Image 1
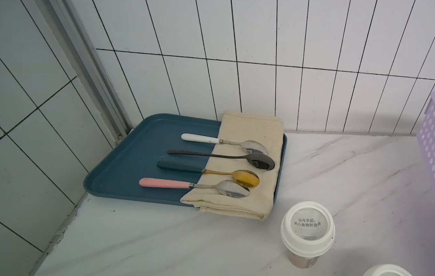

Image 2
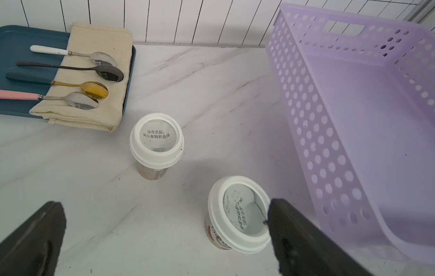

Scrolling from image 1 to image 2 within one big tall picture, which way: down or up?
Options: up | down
down
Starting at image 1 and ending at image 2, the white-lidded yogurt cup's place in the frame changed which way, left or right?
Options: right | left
left
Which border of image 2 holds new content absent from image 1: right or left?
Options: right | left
right
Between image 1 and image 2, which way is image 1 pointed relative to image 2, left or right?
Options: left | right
left
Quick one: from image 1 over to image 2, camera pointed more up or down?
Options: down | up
down
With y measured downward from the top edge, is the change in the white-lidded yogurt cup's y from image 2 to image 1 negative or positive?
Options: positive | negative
positive
